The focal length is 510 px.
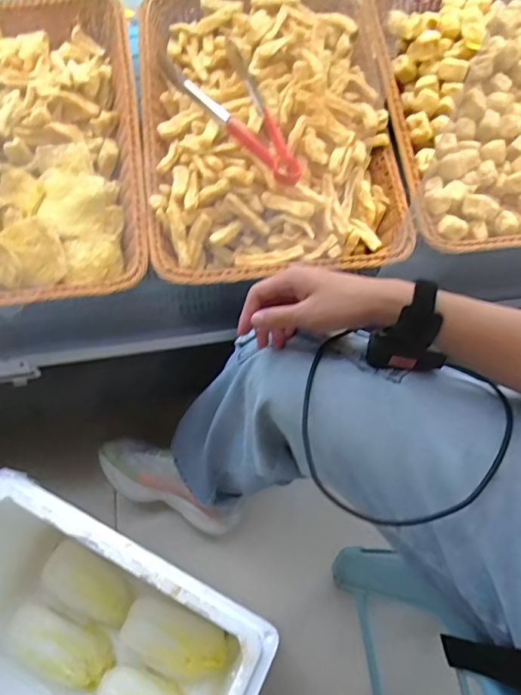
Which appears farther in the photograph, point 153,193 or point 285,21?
point 285,21

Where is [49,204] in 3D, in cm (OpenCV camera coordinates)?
(-26.0, -17.6, 63.1)

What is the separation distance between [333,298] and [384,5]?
2.099ft

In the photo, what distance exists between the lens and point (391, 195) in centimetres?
71.6

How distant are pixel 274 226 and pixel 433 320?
11.83 inches

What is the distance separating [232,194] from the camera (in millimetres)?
646

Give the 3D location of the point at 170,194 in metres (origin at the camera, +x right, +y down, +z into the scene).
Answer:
(-0.118, -0.199, 0.667)

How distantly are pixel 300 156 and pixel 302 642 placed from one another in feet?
2.668

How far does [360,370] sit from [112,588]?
637mm

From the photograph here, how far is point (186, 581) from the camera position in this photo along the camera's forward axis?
66.7 centimetres

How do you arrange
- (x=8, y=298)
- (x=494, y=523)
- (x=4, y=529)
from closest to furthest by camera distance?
(x=494, y=523), (x=8, y=298), (x=4, y=529)

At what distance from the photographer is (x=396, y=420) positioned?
47.9cm

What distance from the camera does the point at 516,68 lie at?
0.802m

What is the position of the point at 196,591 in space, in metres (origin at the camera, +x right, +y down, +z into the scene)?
(-0.082, 0.316, 0.662)

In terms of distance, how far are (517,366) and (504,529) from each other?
0.140m

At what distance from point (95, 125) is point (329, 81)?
331mm

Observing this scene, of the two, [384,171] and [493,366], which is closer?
[493,366]

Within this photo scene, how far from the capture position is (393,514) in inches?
19.09

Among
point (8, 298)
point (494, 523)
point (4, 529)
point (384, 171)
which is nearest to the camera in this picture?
point (494, 523)

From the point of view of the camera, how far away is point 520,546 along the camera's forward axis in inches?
16.93

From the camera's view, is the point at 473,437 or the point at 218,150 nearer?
the point at 473,437

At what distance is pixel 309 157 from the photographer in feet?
2.227

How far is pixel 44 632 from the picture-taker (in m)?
0.795
